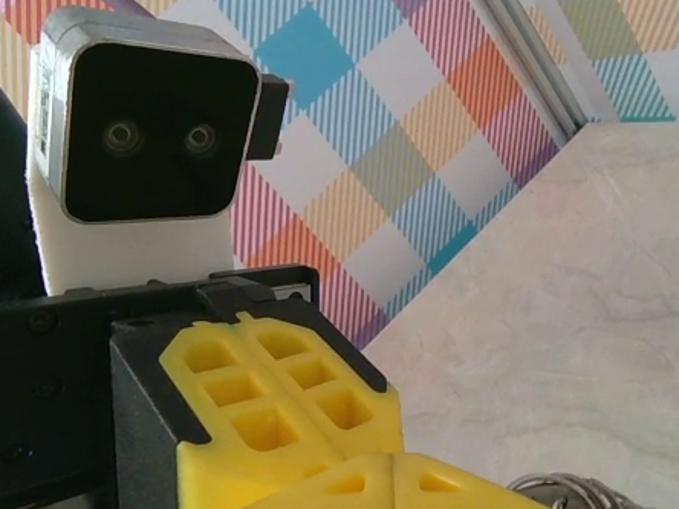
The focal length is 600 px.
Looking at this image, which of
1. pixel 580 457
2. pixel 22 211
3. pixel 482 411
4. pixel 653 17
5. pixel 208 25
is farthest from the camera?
pixel 208 25

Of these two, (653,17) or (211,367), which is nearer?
(211,367)

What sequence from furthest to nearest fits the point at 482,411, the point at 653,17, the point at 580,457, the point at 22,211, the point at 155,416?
the point at 653,17 → the point at 482,411 → the point at 580,457 → the point at 22,211 → the point at 155,416

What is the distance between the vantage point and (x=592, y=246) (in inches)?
23.00

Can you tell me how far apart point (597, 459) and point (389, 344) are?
0.318 metres

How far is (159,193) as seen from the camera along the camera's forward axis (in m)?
0.143

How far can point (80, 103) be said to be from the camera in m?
0.122

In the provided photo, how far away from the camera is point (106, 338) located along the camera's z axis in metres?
0.143

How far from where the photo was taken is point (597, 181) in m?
0.664

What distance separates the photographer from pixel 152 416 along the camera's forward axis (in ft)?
0.368

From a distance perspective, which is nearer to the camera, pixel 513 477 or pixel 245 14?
pixel 513 477

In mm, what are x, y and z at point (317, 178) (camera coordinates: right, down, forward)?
(-26, -93, 739)

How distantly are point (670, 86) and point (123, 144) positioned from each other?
2.237 ft

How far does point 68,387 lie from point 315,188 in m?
0.611

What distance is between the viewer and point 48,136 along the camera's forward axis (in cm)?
13.1

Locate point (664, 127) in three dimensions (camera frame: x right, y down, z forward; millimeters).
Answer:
(368, -144, 653)

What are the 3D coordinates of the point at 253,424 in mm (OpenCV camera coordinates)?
(-16, 32, 114)

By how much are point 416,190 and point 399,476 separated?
722 millimetres

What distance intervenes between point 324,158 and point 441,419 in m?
0.348

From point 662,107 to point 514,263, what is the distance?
10.33 inches

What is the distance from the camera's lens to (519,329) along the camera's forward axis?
566 millimetres

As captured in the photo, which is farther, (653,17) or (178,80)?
(653,17)

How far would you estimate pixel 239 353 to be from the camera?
0.130 meters
